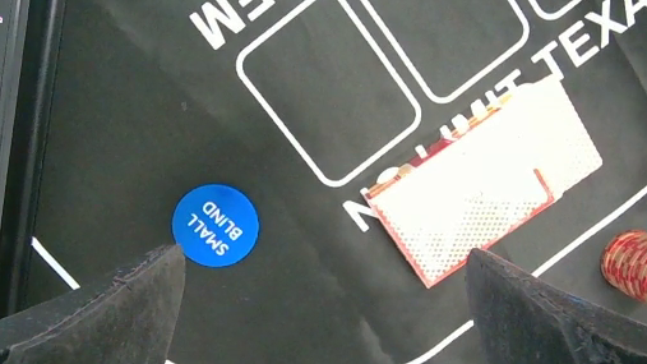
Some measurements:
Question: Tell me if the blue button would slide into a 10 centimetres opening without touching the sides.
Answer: Yes.

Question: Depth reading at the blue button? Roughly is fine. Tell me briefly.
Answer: Roughly 29 centimetres.

